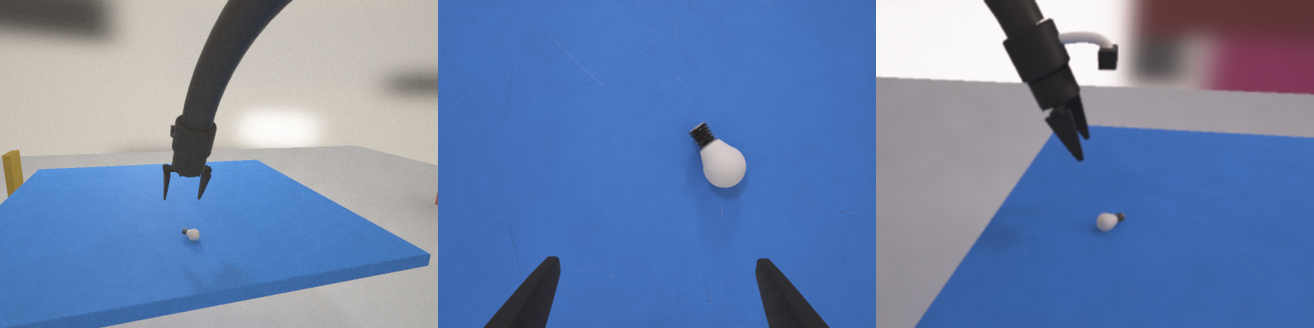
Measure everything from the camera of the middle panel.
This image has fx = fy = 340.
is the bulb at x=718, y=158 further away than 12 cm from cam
Yep.

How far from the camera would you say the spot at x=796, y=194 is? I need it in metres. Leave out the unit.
0.221

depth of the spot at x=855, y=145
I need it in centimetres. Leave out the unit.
21.9

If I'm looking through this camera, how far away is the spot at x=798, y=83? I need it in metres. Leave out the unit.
0.223

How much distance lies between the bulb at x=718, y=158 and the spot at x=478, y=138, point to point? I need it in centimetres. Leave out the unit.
16.7

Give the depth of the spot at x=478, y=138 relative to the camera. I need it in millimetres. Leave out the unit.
239

